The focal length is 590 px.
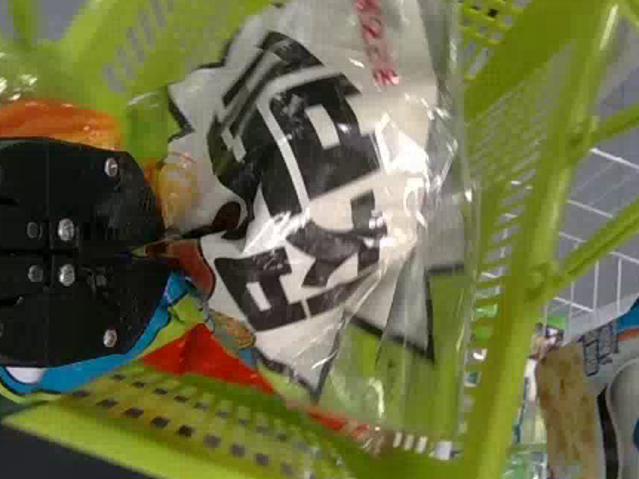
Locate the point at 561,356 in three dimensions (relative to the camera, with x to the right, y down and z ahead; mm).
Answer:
(192, 94, 450)

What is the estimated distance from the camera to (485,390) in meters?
0.305

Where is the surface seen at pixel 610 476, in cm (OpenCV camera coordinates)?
(19.4, 16.0, 37.3)

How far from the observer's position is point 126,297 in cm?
15.7

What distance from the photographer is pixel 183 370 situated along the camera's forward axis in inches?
15.92

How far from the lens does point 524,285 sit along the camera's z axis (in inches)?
12.52

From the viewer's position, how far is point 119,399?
0.317 meters

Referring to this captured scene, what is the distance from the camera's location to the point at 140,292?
0.534 feet

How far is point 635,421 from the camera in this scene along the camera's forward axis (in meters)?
0.367

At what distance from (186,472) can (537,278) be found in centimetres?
20.4

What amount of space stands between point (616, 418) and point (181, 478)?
28.6 cm

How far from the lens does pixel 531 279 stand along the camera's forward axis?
0.315 m

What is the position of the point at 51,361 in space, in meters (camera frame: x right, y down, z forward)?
(-0.058, 0.026, 0.129)

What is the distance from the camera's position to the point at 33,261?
0.128m
